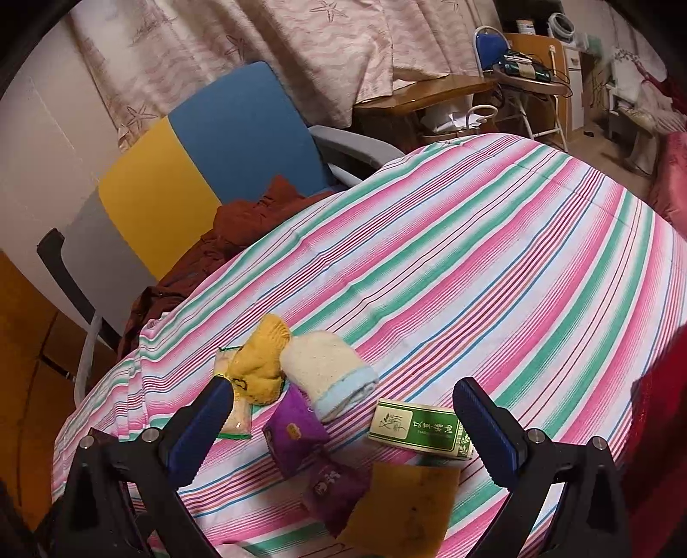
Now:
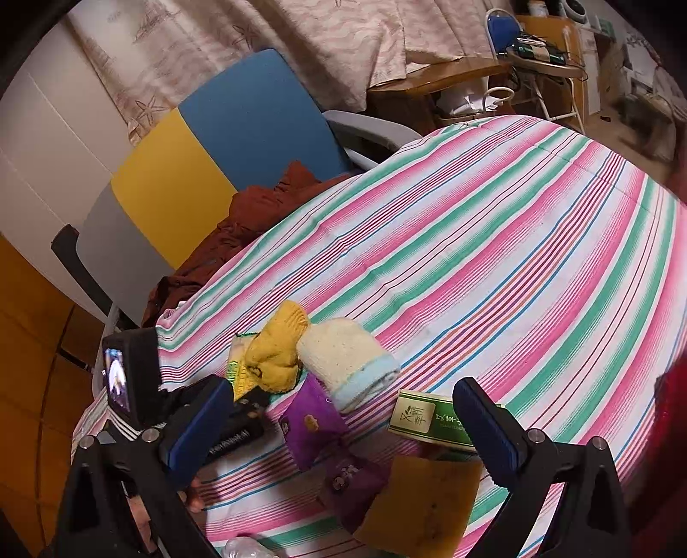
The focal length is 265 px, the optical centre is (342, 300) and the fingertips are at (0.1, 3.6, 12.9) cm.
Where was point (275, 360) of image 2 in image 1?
[259, 372]
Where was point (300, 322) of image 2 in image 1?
[283, 335]
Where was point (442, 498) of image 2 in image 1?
[421, 502]
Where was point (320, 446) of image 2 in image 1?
[303, 454]
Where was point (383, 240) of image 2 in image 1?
[363, 256]
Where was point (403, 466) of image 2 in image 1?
[382, 472]
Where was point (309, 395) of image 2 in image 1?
[291, 404]
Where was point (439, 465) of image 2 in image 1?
[416, 471]
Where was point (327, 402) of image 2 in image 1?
[309, 412]
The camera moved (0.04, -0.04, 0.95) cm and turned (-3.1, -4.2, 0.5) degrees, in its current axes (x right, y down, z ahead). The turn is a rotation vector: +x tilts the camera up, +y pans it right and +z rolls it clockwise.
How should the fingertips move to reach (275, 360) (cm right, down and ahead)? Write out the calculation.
Same point in image 1: (259, 372)
Lens distortion: small
With the camera's turn undone = (259, 372) rotated by (3.1, 4.2, -0.5) degrees = (281, 356)
Shift in x = 281 - 275 = 6 px, too small to triangulate
Estimated depth ≈ 20.9 cm
Right of the camera ≈ -5.5 cm
Down from the camera ≈ 4.9 cm
From the fingertips = (right, down, depth) - fingertips = (-5.5, 4.9, 20.9) - (0.1, 3.6, 12.9) = (-5.6, 1.3, 8.0) cm
Between the fingers? no
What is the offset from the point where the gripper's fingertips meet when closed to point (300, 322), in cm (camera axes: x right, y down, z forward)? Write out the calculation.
Same point in image 1: (283, 335)
Lens distortion: small
With the camera's turn undone = (283, 335) rotated by (3.1, 4.2, -0.5) degrees = (304, 321)
Shift in x = 304 - 300 = 4 px, too small to triangulate
Estimated depth ≈ 21.9 cm
Right of the camera = (x - centre x) · depth / focal length = (300 - 342) · 21.9 / 265 = -3.5 cm
Down from the camera = (y - centre y) · depth / focal length = (322 - 300) · 21.9 / 265 = 1.8 cm
From the fingertips = (right, down, depth) - fingertips = (-3.5, 1.8, 21.9) - (0.1, 3.6, 12.9) = (-3.6, -1.8, 9.0) cm
Between the fingers? no
